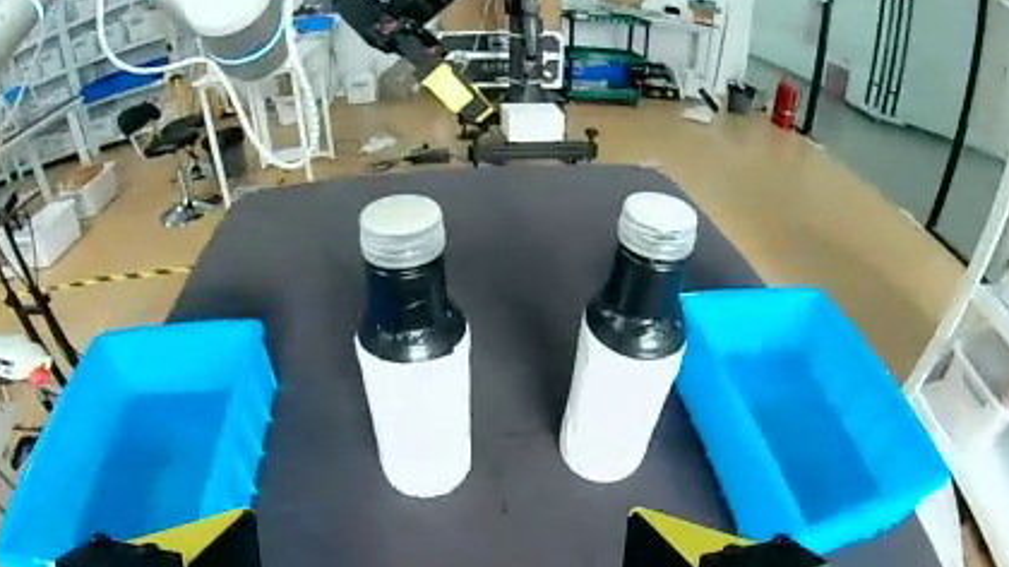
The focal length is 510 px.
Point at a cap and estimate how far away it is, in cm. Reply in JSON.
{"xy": [399, 224], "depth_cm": 21.9}
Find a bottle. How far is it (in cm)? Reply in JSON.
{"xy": [633, 325], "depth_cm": 26.1}
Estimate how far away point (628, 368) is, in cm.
27.0
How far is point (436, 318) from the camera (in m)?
0.25
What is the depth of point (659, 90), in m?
3.77
